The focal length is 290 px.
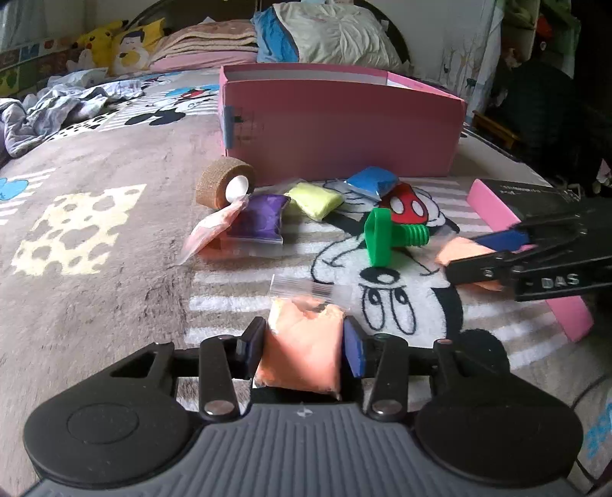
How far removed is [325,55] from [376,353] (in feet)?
4.084

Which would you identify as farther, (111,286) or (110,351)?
(111,286)

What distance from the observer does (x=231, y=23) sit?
1.077 metres

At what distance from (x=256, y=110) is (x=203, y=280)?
0.496 ft

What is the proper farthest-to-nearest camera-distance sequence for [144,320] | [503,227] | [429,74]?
[429,74] > [503,227] > [144,320]

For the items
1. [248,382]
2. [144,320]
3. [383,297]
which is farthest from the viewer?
[383,297]

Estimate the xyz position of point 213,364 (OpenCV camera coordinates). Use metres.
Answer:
(-0.028, 0.034, 0.080)

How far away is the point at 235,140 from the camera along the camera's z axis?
24.0 cm

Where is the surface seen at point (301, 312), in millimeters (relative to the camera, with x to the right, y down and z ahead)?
(-1, 30, 149)

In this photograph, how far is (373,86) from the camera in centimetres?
23.2

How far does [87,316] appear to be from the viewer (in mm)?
151

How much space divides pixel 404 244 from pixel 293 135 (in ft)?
0.464

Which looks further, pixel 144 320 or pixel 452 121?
pixel 452 121

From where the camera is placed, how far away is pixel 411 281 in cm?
19.4

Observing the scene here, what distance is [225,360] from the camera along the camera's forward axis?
3.31 inches

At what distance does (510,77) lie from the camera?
1.206 meters

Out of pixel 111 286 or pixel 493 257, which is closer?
pixel 493 257

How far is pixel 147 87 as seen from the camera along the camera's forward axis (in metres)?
0.764

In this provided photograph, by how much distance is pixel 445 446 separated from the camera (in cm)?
4.2

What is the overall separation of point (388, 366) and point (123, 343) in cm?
15.0

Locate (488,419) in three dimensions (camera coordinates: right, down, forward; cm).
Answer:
(4.3, 3.8, 4.8)

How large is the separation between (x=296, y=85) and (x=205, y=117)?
0.969 feet

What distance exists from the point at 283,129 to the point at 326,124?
41mm
